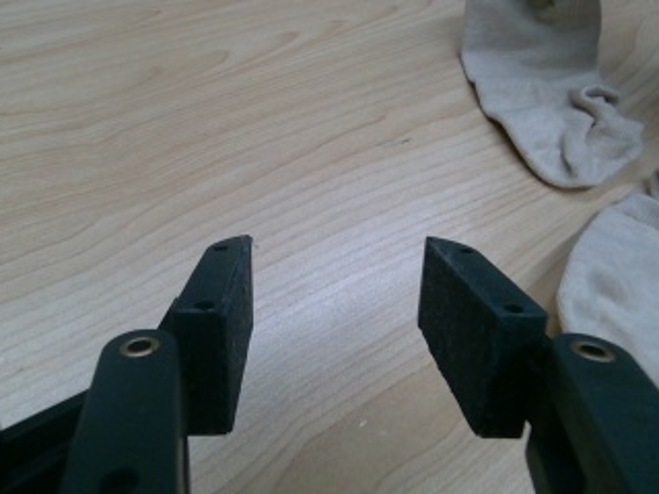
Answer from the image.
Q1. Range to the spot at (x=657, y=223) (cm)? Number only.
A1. 21.6

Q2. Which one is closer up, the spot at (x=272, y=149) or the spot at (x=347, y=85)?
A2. spot at (x=272, y=149)

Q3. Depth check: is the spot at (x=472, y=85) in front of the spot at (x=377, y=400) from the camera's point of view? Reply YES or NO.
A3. NO

